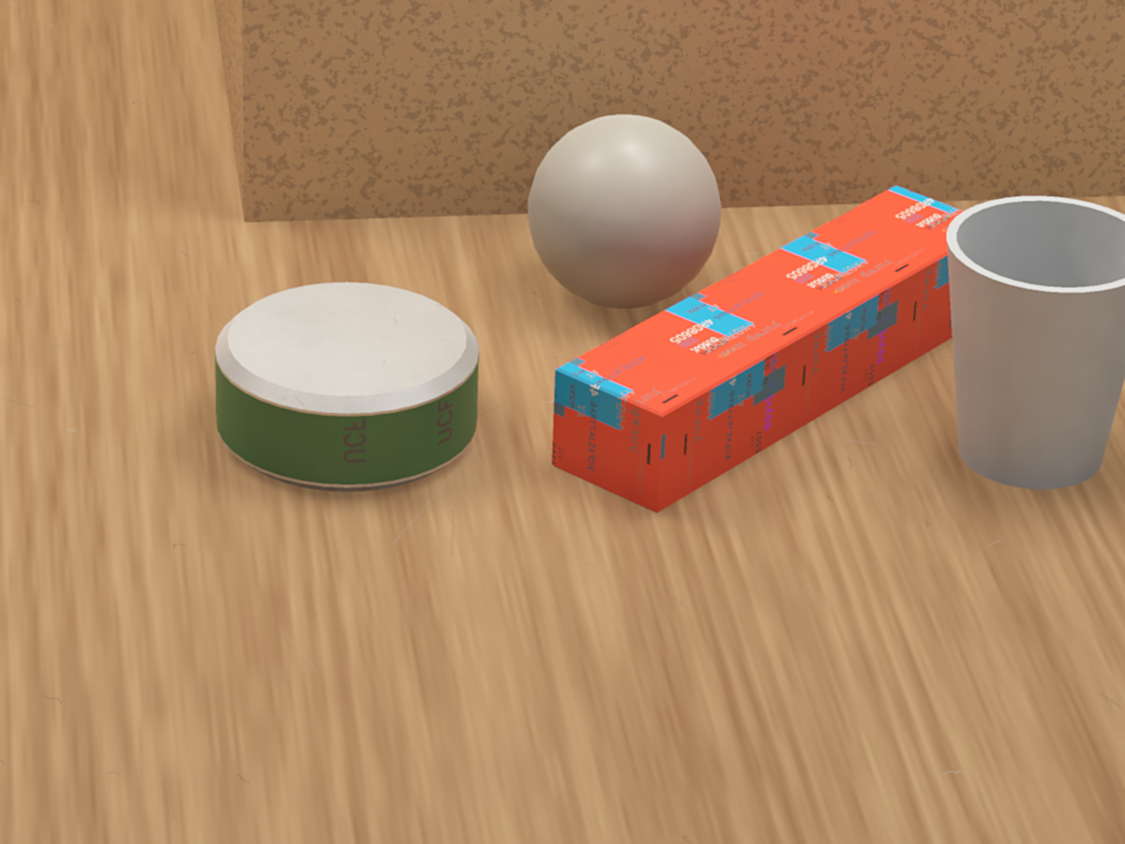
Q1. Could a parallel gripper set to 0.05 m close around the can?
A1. No.

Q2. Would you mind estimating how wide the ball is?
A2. It's about 0.07 m across.

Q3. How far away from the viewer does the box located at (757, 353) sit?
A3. 1.25 m.

